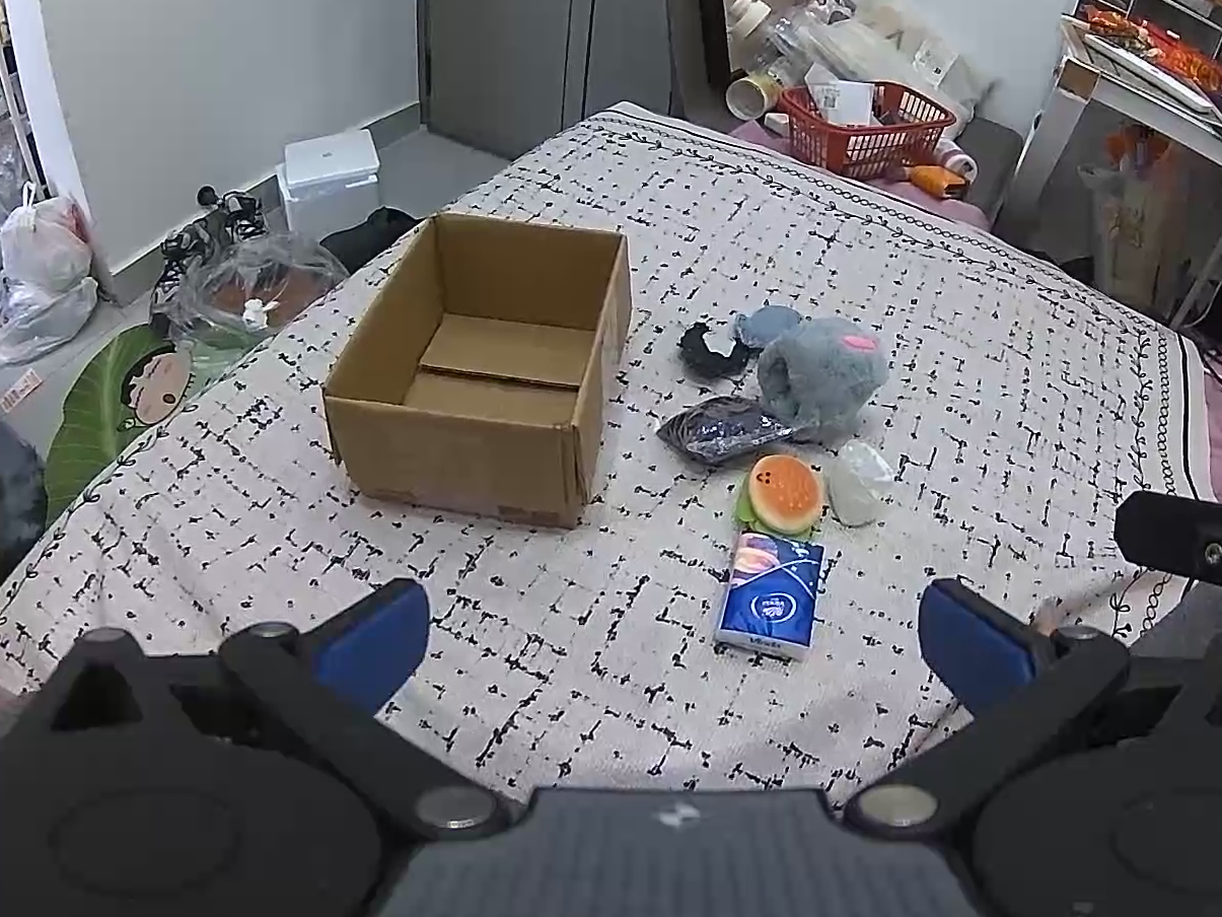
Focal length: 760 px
### If a list named the white box at (x=332, y=174) as the bulky one and the blue tissue pack as the compact one, would the list contain an error?
no

### If one were laid flat on top of the other, which could completely hide the other from above, the blue tissue pack or the white box at (x=332, y=174)?
the white box

